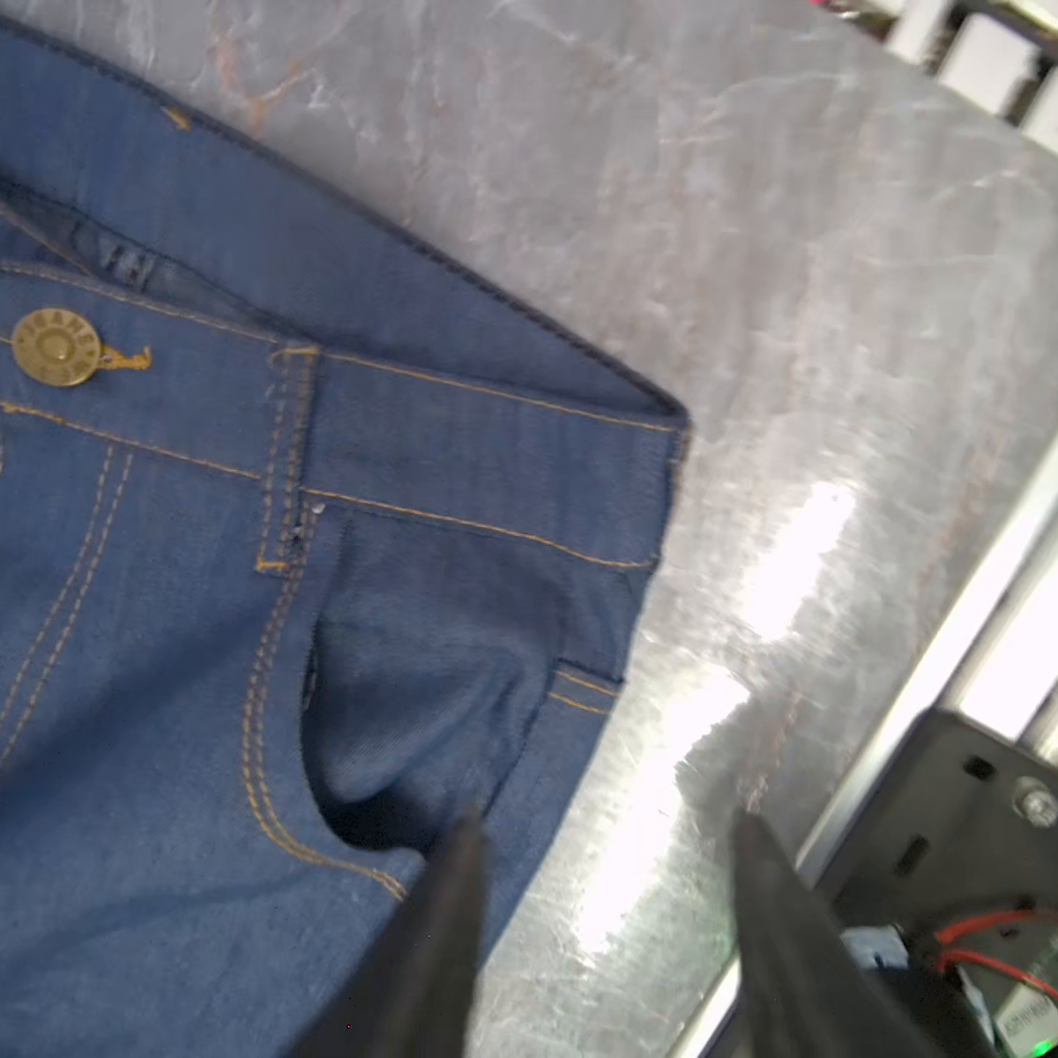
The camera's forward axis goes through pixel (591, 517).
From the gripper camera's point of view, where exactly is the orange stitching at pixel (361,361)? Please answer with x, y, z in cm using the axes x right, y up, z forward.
-7.0, 4.1, 17.1
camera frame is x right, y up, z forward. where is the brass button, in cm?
-15.5, 4.6, 16.7
